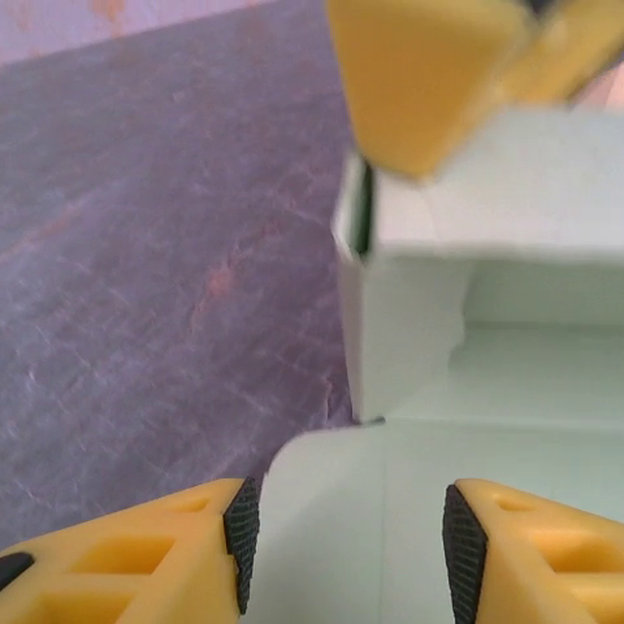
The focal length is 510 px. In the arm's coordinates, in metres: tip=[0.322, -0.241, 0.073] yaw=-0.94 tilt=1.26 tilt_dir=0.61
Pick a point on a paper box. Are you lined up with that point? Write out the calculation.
Paper box: at (542, 364)
Spot straight below the gripper: (347, 601)
Offset right in the picture ~ 0.072 m
Offset up in the picture ~ 0.079 m
Picture right, in the arm's axes = (cos(yaw), sin(yaw)) = (cos(-0.94), sin(-0.94)) = (0.590, -0.808)
Picture up, in the arm's axes = (-sin(yaw), cos(yaw)) = (0.808, 0.590)
Move = offset right * picture right + offset up * picture up = 0.072 * (0.590, -0.808) + 0.079 * (0.808, 0.590) = (0.106, -0.012) m
Target = tip + move = (0.322, -0.241) + (0.106, -0.012) = (0.428, -0.253) m
Length of the move = sqrt(0.106**2 + (-0.012)**2) = 0.107 m
Lined up (within 0.02 m)? 0.107 >= 0.02, so no
